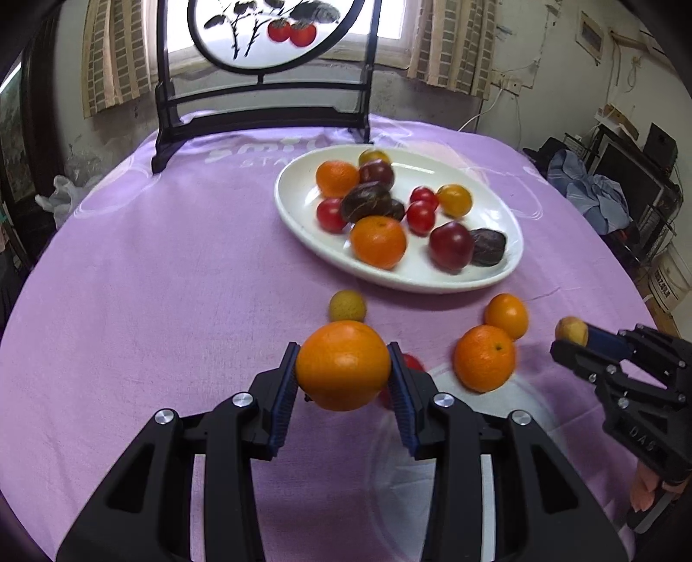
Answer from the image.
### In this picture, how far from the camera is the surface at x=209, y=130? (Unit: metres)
Its depth is about 0.356 m.

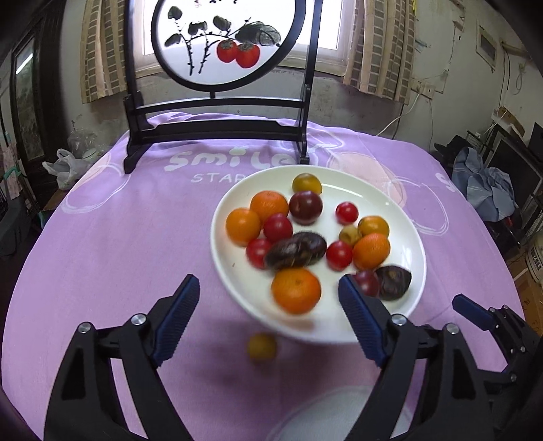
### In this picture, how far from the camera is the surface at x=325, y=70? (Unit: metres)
Its depth is about 0.740 m.

